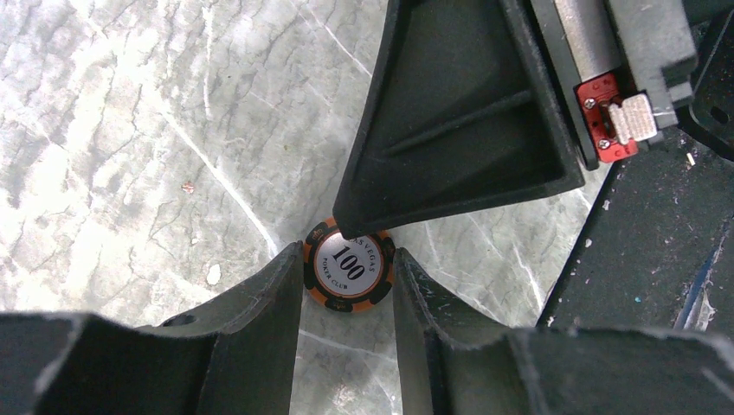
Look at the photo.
Out of pixel (184, 108) and pixel (609, 165), which is closer in? Pixel (184, 108)
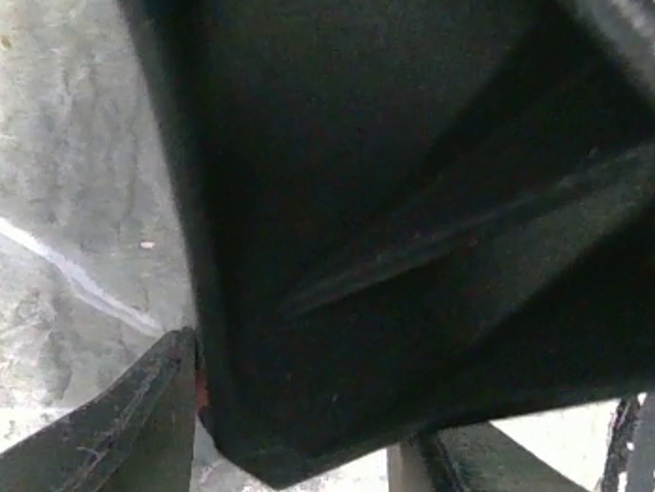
Out of pixel (27, 46) and pixel (235, 338), which is closer in? Pixel (235, 338)
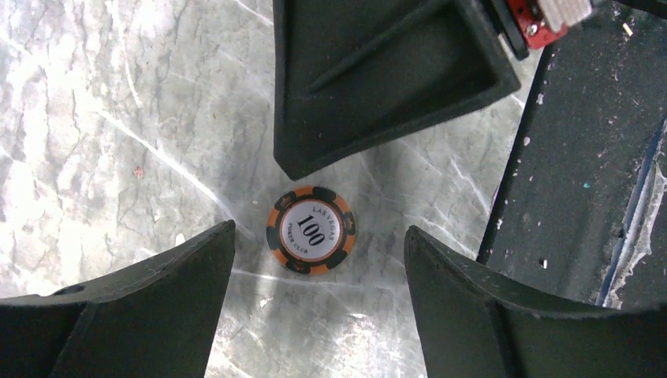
Out of pixel (189, 349) and pixel (478, 58), which is closer in? Pixel (478, 58)
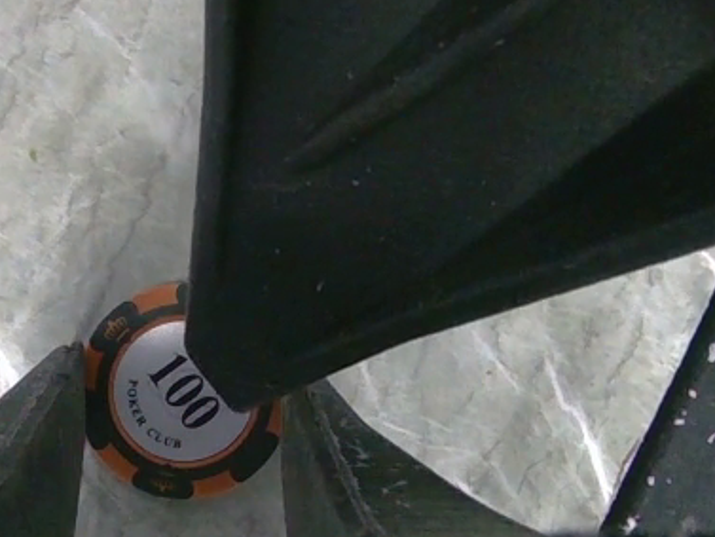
Out of pixel (698, 31) and pixel (444, 348), which is closer in? Pixel (698, 31)
